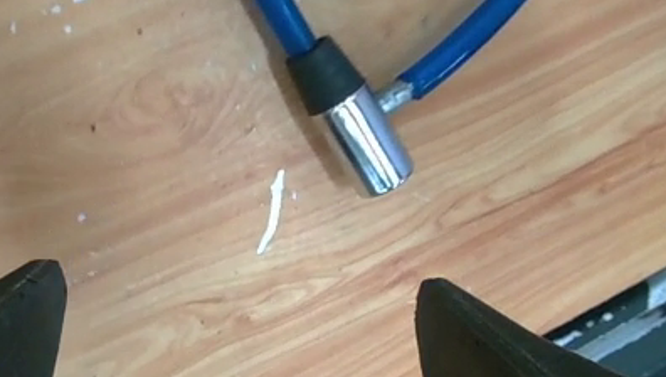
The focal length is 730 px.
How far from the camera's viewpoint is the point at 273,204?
11.20 inches

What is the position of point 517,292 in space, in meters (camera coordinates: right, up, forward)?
(0.082, -0.047, 0.339)

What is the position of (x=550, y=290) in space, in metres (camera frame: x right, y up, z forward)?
(0.098, -0.047, 0.347)

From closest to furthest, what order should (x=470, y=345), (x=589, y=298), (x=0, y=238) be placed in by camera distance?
(x=470, y=345), (x=0, y=238), (x=589, y=298)

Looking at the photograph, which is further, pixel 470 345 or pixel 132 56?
pixel 132 56

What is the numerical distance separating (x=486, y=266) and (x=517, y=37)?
9.9 centimetres

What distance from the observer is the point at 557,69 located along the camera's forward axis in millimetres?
326

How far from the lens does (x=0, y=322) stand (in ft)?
0.34

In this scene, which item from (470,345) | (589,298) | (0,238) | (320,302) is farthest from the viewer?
(589,298)

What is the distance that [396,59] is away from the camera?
29.4 centimetres

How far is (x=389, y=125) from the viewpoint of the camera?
0.906 feet

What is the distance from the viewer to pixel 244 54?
269 mm

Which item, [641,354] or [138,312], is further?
[641,354]

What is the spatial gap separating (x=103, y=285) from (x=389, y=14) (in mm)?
152

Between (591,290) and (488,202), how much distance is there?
0.07m

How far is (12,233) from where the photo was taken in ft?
0.81

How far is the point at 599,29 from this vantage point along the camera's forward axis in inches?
13.02

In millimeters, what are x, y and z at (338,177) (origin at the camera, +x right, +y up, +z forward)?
(1, 4, 294)

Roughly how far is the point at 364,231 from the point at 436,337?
16.9cm

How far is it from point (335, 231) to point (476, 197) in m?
0.07

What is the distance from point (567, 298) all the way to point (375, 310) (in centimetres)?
9.8

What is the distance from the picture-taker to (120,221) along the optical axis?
0.857 feet
